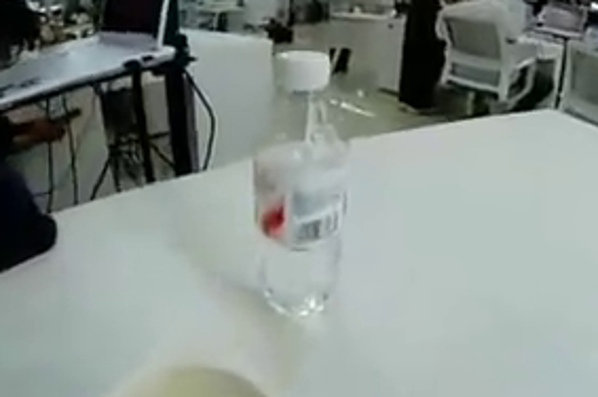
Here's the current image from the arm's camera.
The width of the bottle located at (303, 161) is 0.055 metres.
